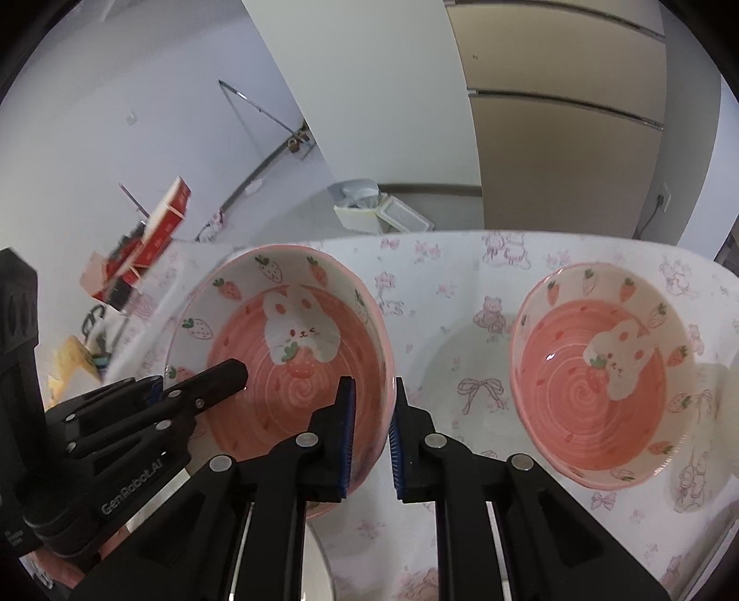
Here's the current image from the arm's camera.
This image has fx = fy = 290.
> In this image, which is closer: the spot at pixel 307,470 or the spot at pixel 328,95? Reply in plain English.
Going with the spot at pixel 307,470.
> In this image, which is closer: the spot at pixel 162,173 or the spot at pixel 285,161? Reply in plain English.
Going with the spot at pixel 162,173.
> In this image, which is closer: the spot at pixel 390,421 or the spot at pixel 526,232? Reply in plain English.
Going with the spot at pixel 390,421.
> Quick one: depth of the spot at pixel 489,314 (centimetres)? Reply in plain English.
Looks like 19.4 centimetres.
